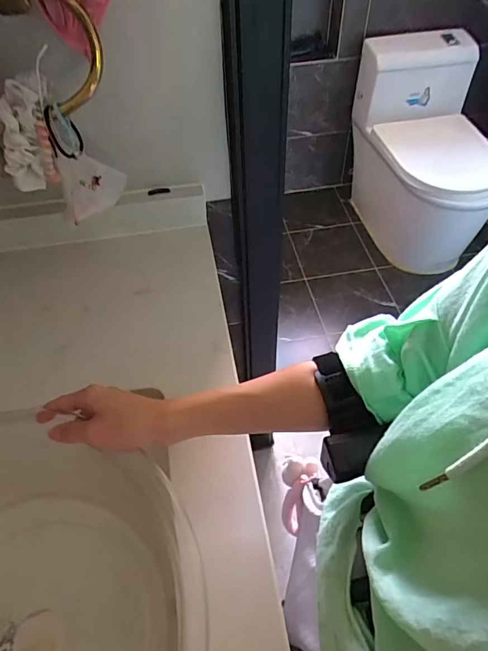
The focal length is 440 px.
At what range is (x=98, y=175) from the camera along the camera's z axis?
51.5 cm

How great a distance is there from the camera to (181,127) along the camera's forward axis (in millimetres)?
593

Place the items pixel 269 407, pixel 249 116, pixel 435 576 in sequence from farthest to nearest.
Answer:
1. pixel 249 116
2. pixel 269 407
3. pixel 435 576

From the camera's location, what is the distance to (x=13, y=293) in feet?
1.93

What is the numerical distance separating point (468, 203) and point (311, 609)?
1.53 metres

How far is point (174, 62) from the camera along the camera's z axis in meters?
0.54

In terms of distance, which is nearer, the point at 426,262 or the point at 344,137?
the point at 426,262

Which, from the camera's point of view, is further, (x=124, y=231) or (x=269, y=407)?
(x=124, y=231)

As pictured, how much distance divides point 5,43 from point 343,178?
2.11 m

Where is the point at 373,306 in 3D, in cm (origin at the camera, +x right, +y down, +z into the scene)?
(51.6, -7.5, 175.7)

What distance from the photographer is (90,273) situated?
59.0 centimetres

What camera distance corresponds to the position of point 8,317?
22.30 inches

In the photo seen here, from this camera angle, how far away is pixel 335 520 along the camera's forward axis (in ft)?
1.25

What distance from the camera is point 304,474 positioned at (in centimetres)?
55.0

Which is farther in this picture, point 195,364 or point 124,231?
point 124,231

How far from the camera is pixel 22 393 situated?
0.50 metres

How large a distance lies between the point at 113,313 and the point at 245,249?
322 mm

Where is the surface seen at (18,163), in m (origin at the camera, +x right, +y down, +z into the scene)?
(-0.231, -0.166, 0.450)

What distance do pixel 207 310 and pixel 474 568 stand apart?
408 mm

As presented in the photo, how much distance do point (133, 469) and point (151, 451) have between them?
0.89 inches

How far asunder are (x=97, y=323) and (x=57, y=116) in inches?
9.23

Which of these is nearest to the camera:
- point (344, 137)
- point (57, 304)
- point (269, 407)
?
point (269, 407)

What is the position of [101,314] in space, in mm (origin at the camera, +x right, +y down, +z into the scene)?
(-181, -14, 558)
